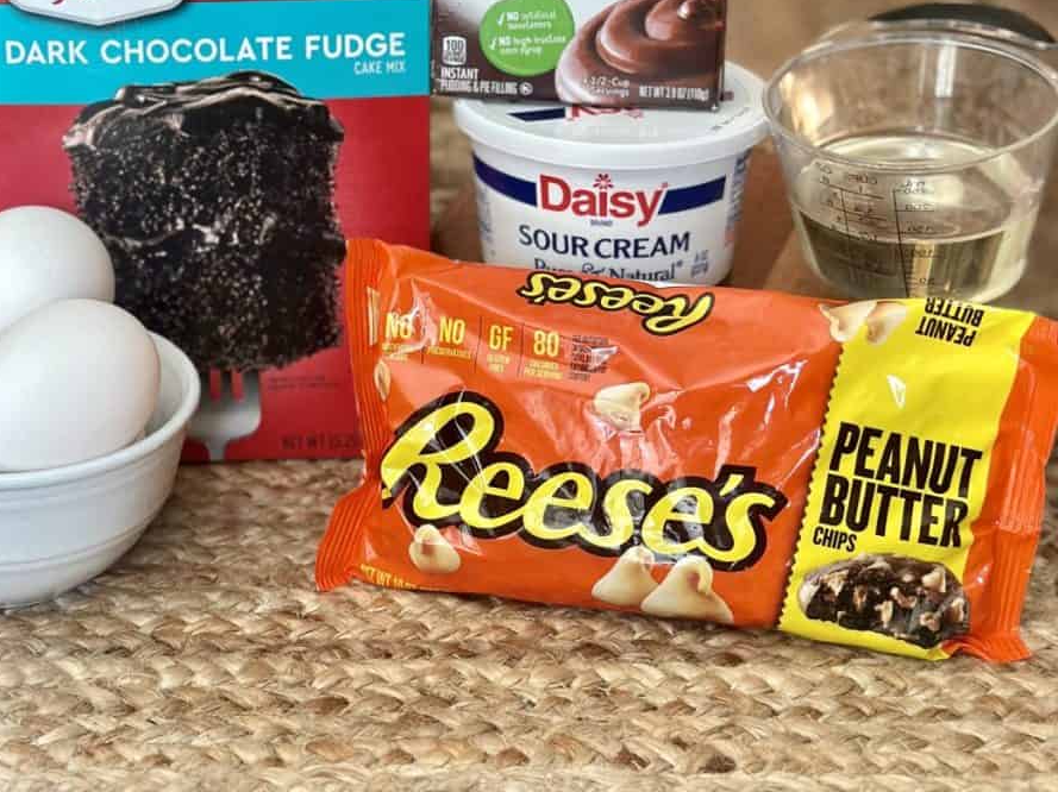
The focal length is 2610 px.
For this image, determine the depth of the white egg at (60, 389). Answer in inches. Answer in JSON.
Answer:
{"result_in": 28.0}
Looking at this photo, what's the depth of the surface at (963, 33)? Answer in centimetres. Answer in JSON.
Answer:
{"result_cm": 88.6}
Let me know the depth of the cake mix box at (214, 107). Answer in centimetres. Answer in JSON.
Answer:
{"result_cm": 79.5}
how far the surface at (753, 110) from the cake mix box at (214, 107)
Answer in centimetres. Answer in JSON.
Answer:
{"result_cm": 16.7}
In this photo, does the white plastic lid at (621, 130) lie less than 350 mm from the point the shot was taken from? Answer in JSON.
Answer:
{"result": false}
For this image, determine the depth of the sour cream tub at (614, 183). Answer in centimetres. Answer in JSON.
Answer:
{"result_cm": 79.3}
